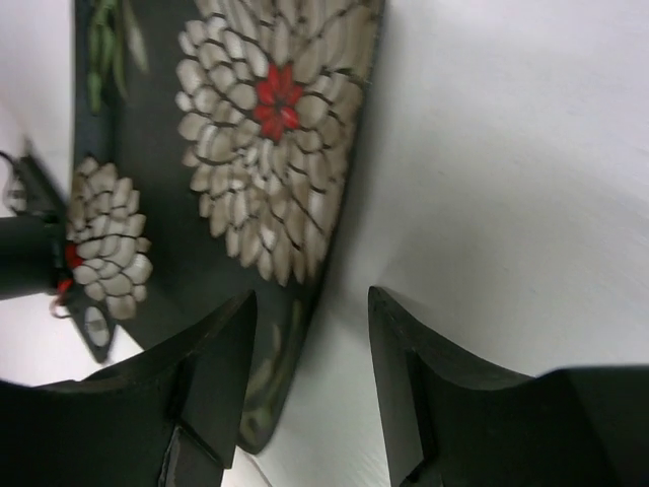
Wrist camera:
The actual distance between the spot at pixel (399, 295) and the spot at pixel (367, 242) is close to 2.2cm.
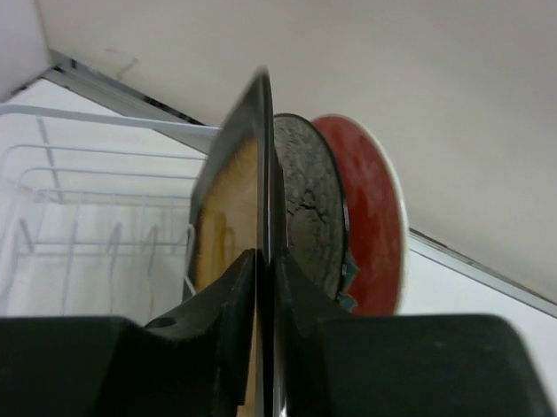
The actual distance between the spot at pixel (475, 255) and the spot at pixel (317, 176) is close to 40.7cm.
